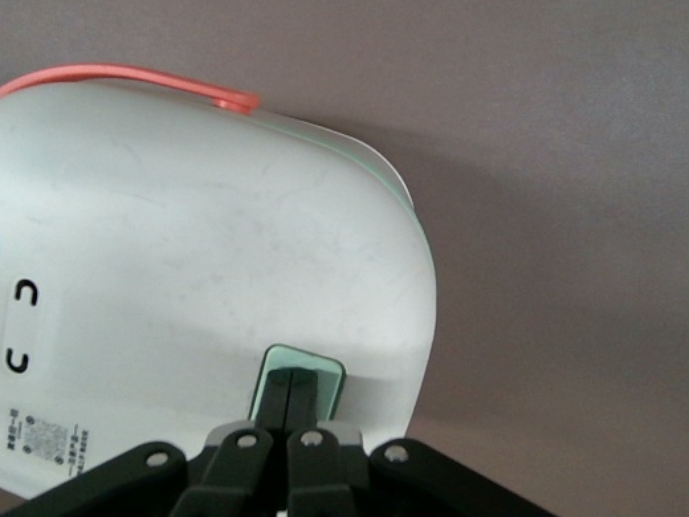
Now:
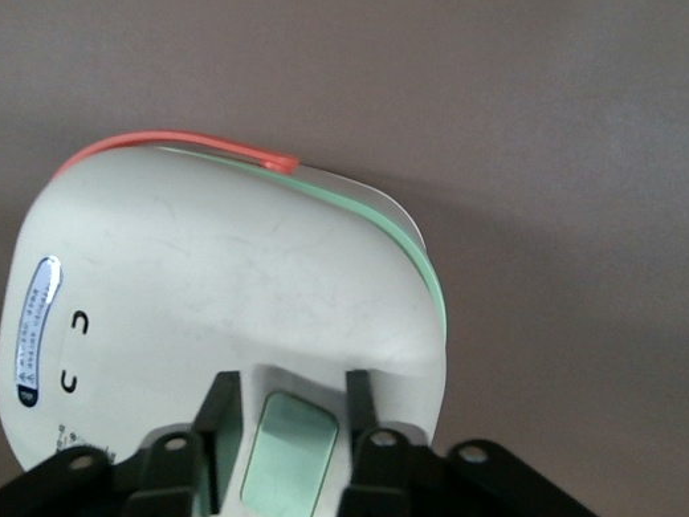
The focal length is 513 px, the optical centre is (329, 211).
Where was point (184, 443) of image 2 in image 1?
on the gripper
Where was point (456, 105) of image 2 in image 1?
[448, 43]
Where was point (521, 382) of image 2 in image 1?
[517, 351]
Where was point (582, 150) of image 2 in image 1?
[589, 94]
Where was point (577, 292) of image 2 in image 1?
[579, 253]
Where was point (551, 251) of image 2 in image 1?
[552, 208]
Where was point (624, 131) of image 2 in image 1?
[637, 72]
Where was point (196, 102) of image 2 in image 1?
[154, 44]
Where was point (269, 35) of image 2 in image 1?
out of view
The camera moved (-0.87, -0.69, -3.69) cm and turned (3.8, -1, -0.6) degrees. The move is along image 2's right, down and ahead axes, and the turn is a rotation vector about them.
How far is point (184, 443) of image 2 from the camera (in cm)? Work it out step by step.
Match in image 1: it moves with the camera, so can't triangulate
Depth ~ 10.8 cm
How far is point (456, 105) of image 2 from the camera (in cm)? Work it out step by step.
Match in image 1: (448, 43)
Lens distortion: small
With the camera's turn undone = (448, 43) rotated by (-3.8, 1, 0.6) degrees = (457, 81)
Disparity in y = 81 - 105 = -24 px
Pixels from centre = 81 - 211 = -130 px
Depth = (focal length * move down - pixels from centre * move ahead) / disparity = (513 * (-0.69) - (-130) * (-3.69)) / (-24) = (-353.97 - 479.7) / (-24) = -833.67 / (-24) = 34.7 cm
